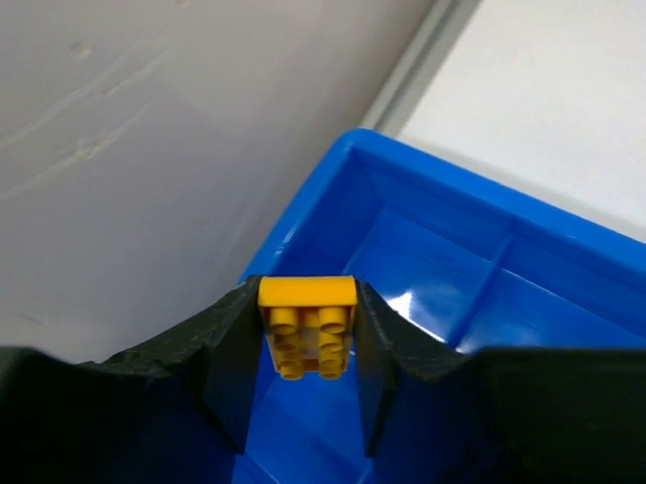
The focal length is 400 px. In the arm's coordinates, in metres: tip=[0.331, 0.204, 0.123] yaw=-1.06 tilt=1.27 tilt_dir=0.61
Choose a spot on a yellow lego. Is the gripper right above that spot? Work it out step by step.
Yellow lego: at (306, 332)
Spot straight below the gripper: (306, 289)
Gap right in the picture ≈ 0.003 m
Gap up in the picture ≈ -0.018 m
Picture right, in the arm's axes = (cos(yaw), sin(yaw)) = (cos(-1.06), sin(-1.06)) = (0.489, -0.872)
Picture up, in the arm's axes = (-sin(yaw), cos(yaw)) = (0.872, 0.489)
Move = gap right × picture right + gap up × picture up = 0.003 × (0.489, -0.872) + (-0.018) × (0.872, 0.489) = (-0.014, -0.011) m
Goal = tip + move = (0.331, 0.204) + (-0.014, -0.011) = (0.317, 0.193) m
Length of the move = √((-0.014)² + (-0.011)²) = 0.018 m
Lined up (within 0.02 m)? 0.018 < 0.02, so yes
